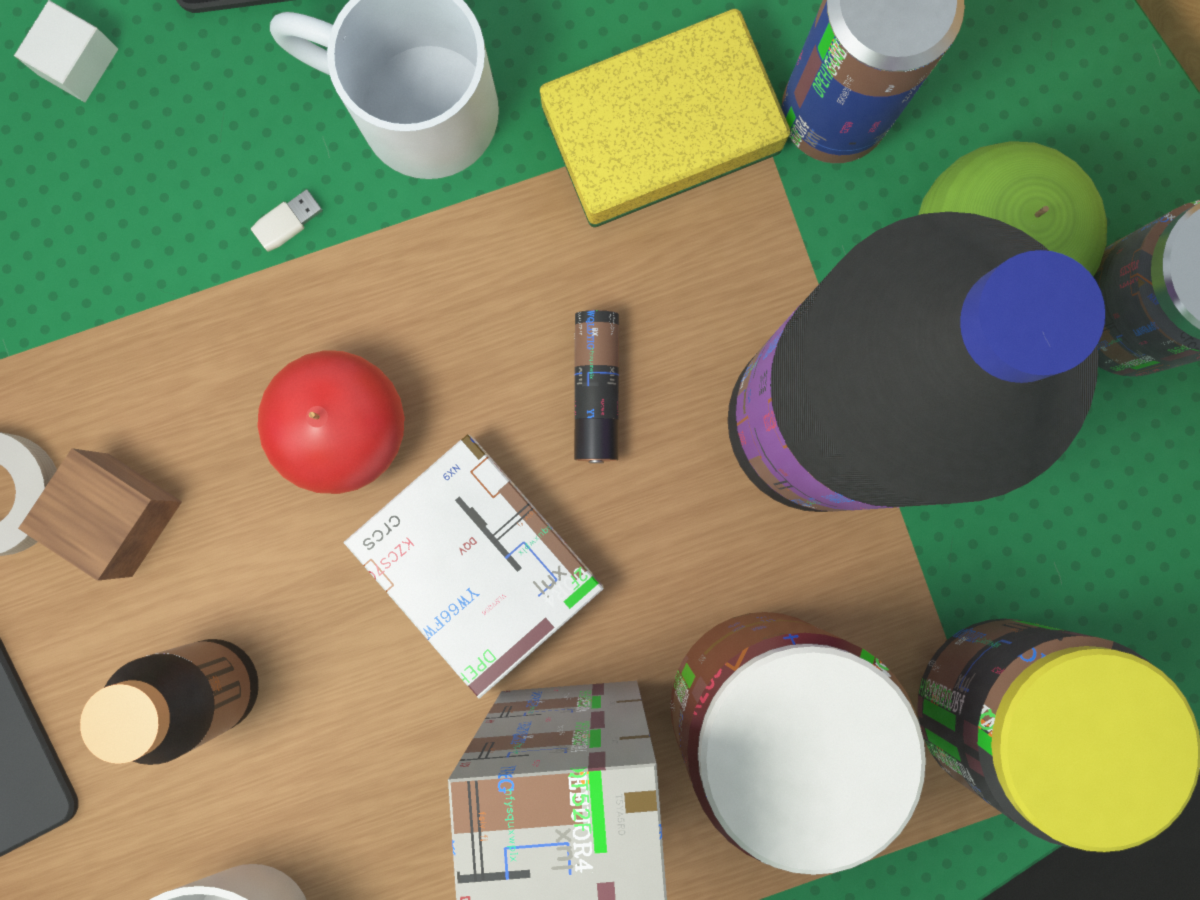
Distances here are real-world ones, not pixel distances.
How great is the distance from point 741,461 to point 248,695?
25.3 cm

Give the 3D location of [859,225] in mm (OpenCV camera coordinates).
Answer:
(126, -109, 620)

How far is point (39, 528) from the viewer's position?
568mm

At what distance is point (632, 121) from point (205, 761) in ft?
1.187

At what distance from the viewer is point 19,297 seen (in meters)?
0.618

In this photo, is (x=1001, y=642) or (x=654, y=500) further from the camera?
(x=654, y=500)

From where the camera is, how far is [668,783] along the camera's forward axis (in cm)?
60.3

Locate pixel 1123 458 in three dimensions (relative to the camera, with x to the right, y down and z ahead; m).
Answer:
(0.252, 0.004, 0.613)

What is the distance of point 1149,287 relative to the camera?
525 millimetres

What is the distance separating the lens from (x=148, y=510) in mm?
574

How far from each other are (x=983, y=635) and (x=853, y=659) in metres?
0.130

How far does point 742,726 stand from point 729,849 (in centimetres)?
16.4

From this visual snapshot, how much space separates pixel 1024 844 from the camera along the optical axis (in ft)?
1.975

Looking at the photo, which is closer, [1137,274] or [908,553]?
[1137,274]

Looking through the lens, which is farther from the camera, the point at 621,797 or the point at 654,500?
the point at 654,500

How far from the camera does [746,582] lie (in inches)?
23.98

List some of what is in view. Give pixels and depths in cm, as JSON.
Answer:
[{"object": "box", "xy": [559, 799], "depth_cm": 39.3}, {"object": "jar", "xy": [1061, 732], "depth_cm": 48.4}]

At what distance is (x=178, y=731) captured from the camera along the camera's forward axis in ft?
1.677
